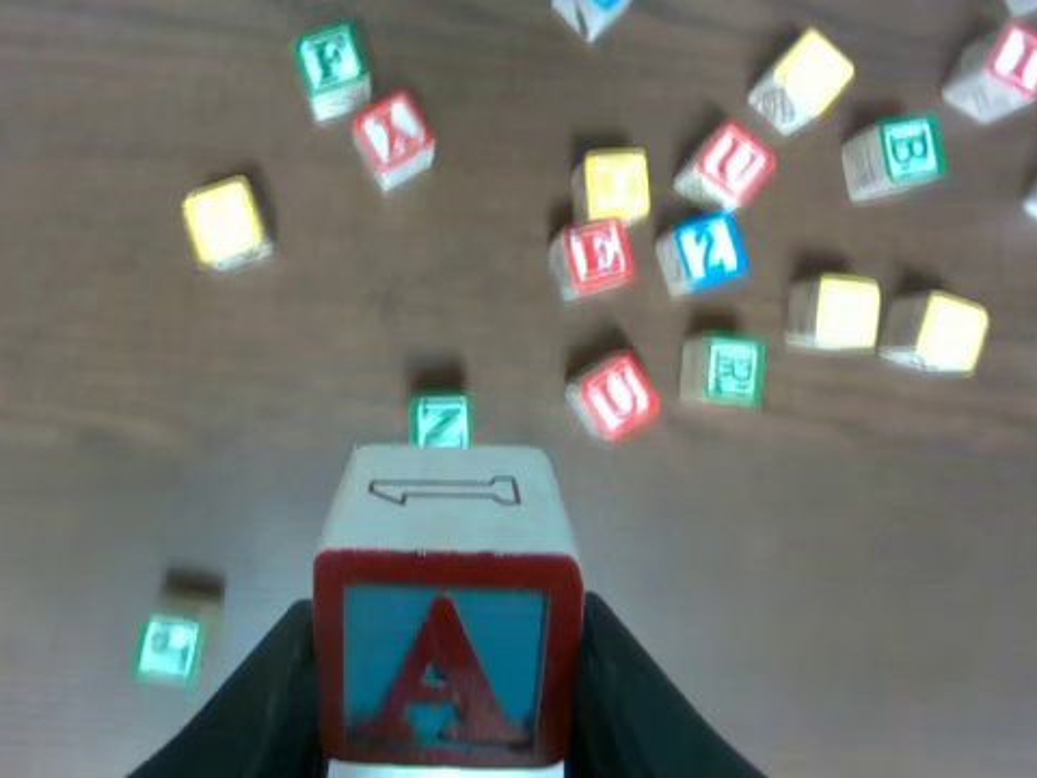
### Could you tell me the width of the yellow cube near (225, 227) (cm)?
3.3

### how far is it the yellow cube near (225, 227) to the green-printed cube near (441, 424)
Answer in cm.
13.6

